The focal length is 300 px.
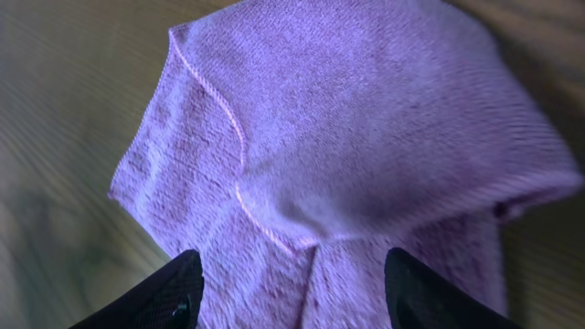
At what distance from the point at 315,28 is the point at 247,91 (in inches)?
1.94

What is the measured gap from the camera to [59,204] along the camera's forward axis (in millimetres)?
239

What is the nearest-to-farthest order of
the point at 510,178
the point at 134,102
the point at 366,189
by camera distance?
the point at 510,178
the point at 366,189
the point at 134,102

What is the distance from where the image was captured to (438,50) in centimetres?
12.5

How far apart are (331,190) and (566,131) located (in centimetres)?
9.4

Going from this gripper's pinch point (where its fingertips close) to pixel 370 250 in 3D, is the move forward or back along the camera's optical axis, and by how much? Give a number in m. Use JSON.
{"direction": "forward", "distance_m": 0.041}

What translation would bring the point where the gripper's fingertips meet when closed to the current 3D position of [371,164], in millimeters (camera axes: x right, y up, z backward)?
(36, 34, -35)

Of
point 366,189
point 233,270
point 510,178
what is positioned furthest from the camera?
point 233,270

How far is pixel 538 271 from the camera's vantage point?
116 mm

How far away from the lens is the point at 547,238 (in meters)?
0.116

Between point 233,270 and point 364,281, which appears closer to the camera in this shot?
point 364,281

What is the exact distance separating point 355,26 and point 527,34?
71 mm

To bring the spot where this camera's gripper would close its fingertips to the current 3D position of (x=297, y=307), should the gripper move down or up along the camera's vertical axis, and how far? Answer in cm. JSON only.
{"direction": "down", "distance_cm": 3.8}

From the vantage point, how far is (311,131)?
146 mm

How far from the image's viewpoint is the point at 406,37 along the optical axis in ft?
0.429

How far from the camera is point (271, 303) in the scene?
153 mm

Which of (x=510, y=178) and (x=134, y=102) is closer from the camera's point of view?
(x=510, y=178)

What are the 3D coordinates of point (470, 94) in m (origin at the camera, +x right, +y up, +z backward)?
(0.072, 0.027, -0.117)

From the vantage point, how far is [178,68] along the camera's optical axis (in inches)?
7.53

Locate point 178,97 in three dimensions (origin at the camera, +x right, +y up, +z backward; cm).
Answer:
(-7.1, 4.2, -19.0)

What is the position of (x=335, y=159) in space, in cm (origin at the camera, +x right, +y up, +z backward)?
(2.1, 0.2, -13.7)

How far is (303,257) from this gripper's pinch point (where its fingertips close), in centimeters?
5.4

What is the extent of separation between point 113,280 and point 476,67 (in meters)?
0.254

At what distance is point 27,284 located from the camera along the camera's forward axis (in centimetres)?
25.4

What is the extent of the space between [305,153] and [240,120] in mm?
46

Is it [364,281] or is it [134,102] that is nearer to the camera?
[364,281]
